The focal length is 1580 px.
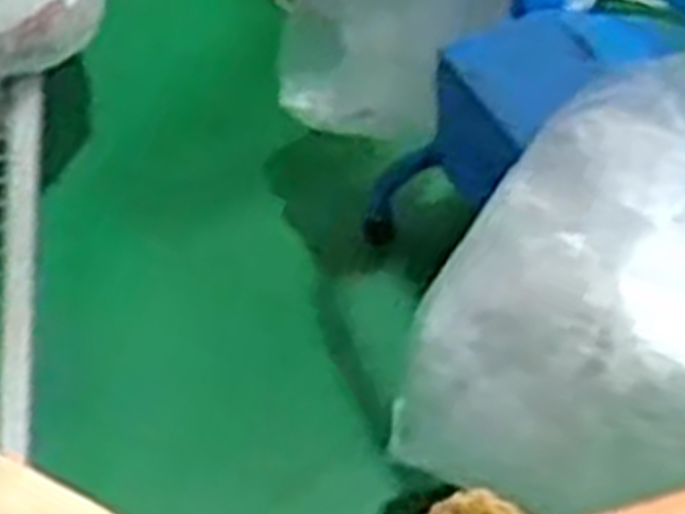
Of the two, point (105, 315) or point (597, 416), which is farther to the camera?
point (105, 315)

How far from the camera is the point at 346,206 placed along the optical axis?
1.64 m

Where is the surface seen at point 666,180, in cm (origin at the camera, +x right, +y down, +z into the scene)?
(23.9, -5.6, 116.7)

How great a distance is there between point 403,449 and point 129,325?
0.40 metres

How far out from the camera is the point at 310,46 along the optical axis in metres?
1.62

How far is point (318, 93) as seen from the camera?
1.60 meters

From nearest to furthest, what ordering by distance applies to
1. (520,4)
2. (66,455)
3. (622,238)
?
(622,238), (520,4), (66,455)

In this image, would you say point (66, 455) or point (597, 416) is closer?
point (597, 416)

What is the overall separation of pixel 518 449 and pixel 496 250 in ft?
0.55

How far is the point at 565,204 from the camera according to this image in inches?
46.13

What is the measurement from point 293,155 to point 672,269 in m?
0.57

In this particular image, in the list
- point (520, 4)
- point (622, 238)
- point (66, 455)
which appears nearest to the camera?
point (622, 238)

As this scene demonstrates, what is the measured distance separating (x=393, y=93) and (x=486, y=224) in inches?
15.42

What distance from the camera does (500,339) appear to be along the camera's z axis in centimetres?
121.5

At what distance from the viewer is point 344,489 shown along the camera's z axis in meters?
1.73

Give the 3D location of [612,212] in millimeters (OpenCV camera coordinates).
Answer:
(199, -33, 1163)

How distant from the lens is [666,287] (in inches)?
46.49

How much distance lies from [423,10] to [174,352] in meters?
0.46

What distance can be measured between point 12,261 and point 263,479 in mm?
398

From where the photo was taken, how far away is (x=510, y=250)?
1190 millimetres

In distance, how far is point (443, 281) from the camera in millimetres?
1216

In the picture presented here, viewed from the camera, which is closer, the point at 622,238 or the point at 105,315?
the point at 622,238

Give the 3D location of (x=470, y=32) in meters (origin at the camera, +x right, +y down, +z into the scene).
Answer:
(0.124, -0.216, 1.512)
